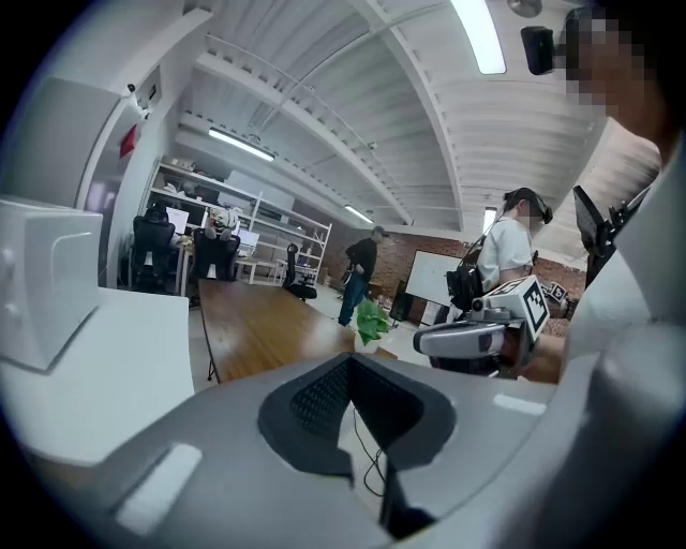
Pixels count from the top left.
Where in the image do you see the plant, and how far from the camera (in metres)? (372,323), 0.52 m
